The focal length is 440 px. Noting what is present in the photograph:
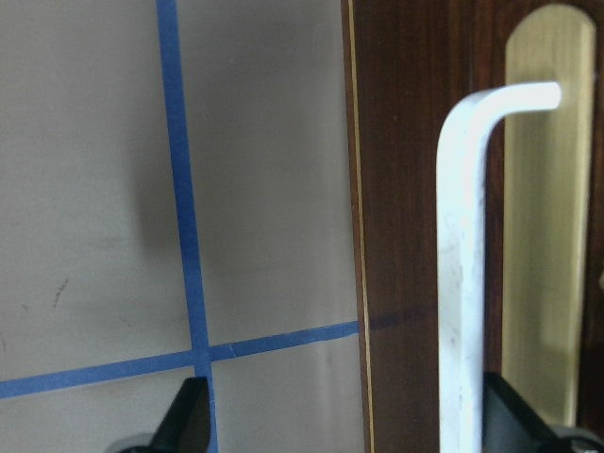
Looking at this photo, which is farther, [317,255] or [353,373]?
[353,373]

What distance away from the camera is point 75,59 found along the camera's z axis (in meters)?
0.22

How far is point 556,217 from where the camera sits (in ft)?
0.41

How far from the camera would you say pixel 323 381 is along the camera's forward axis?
0.972 feet

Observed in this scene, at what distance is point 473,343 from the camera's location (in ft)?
0.42

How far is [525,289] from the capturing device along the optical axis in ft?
0.47

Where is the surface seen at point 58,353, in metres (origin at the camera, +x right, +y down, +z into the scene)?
(-0.137, 0.070, 0.243)

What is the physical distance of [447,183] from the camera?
12.3cm

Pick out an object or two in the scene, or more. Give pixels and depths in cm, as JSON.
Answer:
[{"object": "closed drawer", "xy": [405, 189], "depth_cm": 21.8}]

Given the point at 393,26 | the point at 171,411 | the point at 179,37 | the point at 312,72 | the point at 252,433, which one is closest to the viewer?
the point at 171,411

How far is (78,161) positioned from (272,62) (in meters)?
0.12

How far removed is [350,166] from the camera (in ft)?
0.90

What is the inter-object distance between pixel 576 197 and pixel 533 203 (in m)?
0.01

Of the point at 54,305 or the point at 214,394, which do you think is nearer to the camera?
the point at 54,305

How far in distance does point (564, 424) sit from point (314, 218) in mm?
173

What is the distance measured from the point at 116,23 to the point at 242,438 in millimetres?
256

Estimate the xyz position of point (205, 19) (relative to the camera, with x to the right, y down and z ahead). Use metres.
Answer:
(-0.054, -0.114, 0.239)

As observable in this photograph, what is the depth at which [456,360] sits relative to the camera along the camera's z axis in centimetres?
13.3
